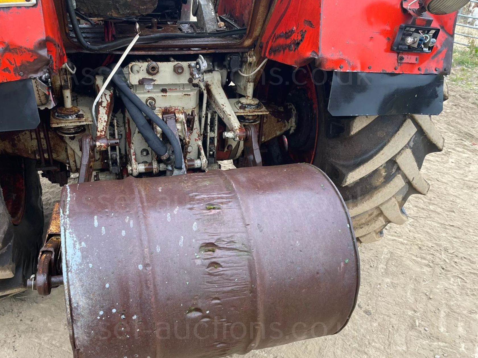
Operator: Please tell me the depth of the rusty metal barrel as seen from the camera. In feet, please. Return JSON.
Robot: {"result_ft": 5.2}
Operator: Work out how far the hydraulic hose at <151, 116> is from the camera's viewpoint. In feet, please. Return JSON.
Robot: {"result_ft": 6.8}
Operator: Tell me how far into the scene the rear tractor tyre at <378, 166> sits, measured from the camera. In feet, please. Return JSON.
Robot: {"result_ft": 6.6}
